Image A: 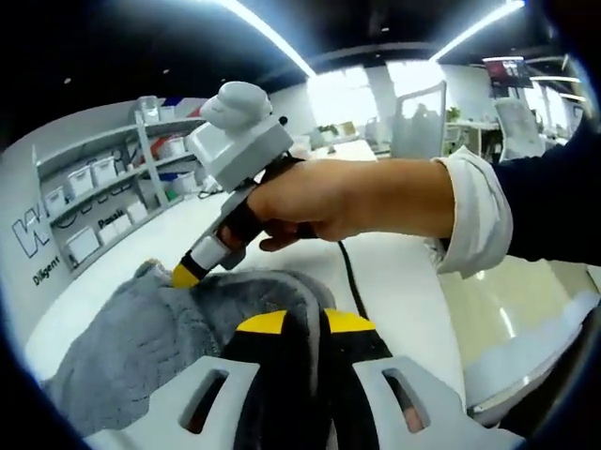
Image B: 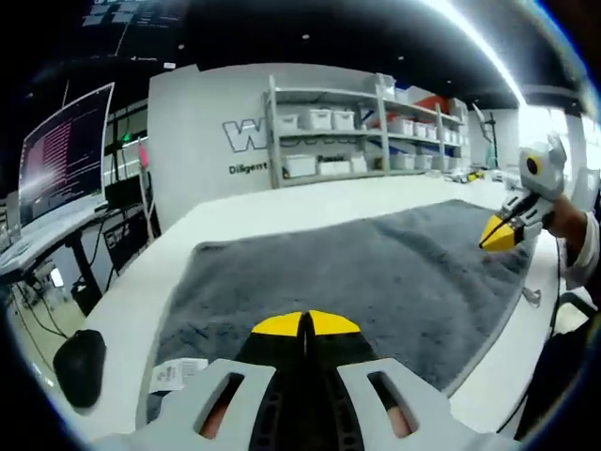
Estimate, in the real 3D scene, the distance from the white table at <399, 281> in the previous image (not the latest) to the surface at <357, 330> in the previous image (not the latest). 0.071m
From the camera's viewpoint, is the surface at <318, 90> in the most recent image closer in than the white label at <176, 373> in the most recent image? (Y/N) N
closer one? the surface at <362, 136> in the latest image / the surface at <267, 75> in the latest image The surface at <267, 75> in the latest image
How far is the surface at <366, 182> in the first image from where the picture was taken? 0.116m
